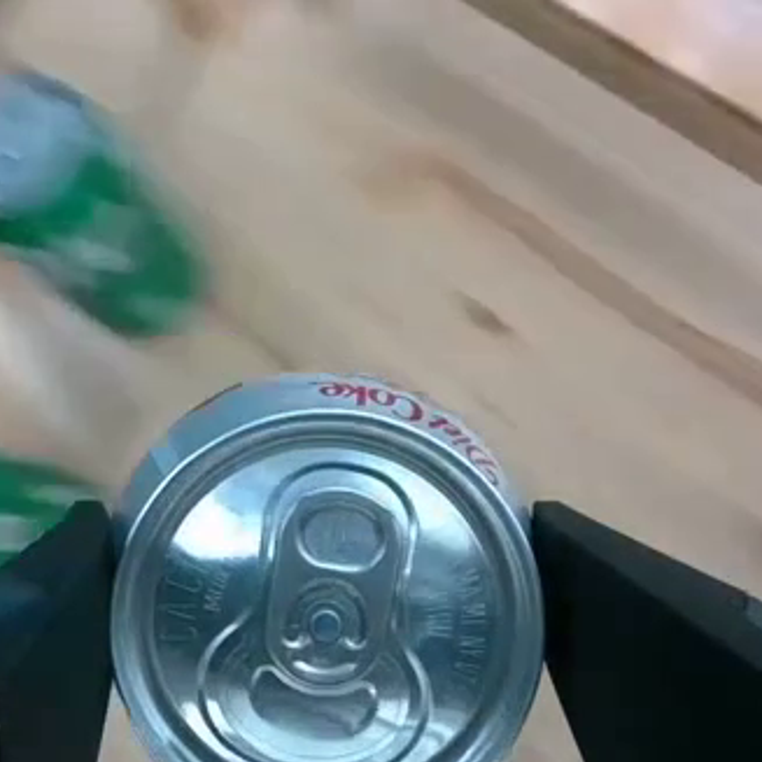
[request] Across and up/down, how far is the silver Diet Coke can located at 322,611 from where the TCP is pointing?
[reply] Left by 0.4 cm, down by 0.2 cm.
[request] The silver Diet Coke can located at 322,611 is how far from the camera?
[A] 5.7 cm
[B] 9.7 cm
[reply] B
